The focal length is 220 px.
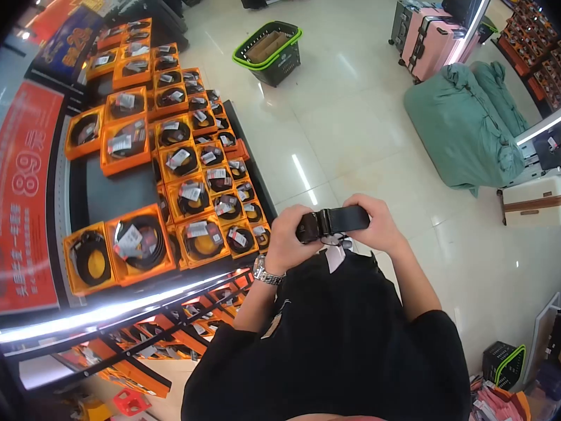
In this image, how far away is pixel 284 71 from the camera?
1560 millimetres

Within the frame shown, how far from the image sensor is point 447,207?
126.0cm

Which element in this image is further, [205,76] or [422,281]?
[205,76]

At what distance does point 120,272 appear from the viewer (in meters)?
0.378

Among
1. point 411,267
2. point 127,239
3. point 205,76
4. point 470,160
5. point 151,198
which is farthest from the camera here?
point 205,76

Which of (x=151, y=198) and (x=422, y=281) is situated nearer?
(x=422, y=281)

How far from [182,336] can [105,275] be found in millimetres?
411

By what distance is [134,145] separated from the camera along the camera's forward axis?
49.3 centimetres

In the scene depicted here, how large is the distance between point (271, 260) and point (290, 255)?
0.035 meters

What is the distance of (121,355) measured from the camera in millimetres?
344

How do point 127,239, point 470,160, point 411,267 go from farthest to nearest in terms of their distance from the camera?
point 470,160 > point 127,239 > point 411,267

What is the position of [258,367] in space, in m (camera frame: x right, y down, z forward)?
(-0.065, 0.449, 0.498)

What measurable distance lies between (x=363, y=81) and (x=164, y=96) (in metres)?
1.532

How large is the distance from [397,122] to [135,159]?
1.697 meters

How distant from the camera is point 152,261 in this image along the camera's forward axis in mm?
428

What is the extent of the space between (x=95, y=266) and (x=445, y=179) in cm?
187.3

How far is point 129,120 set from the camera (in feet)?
1.619

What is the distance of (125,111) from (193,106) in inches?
26.57

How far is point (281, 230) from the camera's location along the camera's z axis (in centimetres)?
33.6

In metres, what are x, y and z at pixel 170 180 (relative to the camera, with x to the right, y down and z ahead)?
(-0.400, -0.113, 0.715)

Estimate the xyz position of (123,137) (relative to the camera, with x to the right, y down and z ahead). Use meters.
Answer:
(-0.441, -0.208, 0.465)

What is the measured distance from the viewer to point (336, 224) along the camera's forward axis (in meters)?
0.318
